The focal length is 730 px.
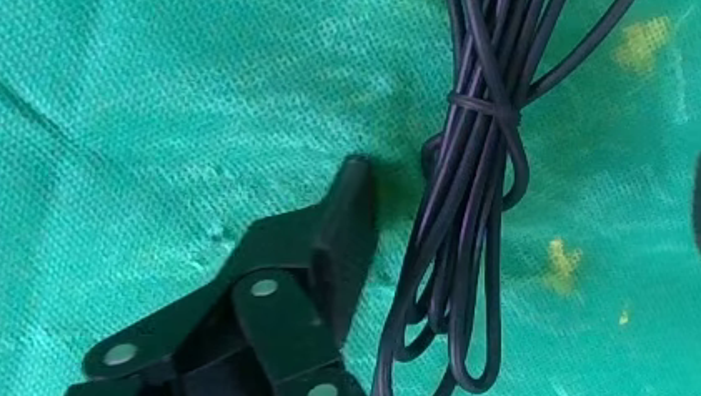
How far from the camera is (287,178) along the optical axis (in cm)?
15.8

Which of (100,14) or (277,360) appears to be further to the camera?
(100,14)

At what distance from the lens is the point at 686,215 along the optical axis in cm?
17.3

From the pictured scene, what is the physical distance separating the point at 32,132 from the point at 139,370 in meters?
0.065

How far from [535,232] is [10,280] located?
0.110 meters

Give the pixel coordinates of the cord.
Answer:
(482, 118)

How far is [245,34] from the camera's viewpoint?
14.5cm

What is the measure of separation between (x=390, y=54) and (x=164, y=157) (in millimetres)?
49

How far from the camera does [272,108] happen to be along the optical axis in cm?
15.1

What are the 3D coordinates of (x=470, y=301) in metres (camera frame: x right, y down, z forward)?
(0.026, 0.023, 0.158)

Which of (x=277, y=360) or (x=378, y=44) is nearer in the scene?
(x=277, y=360)

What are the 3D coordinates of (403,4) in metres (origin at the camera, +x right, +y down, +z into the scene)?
(0.011, -0.039, 0.146)

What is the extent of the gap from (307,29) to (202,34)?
2.0cm

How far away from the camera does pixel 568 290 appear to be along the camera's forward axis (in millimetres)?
177

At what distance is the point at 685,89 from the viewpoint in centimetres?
16.1

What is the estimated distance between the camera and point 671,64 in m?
0.158

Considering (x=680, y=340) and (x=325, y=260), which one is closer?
(x=325, y=260)

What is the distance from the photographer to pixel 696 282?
7.15 inches
